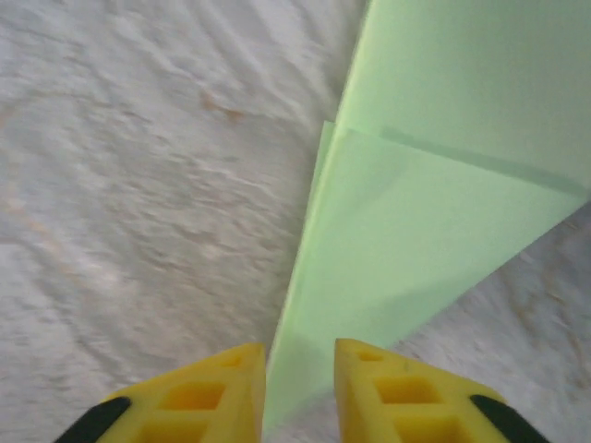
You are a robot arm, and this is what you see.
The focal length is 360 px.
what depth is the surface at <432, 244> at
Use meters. approx. 0.121 meters
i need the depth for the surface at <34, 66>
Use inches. approx. 3.4 inches
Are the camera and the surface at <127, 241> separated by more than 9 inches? no
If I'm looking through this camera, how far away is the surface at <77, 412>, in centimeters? approx. 10.5 centimeters
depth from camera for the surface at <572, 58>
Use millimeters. approx. 117 millimeters
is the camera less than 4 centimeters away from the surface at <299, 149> no
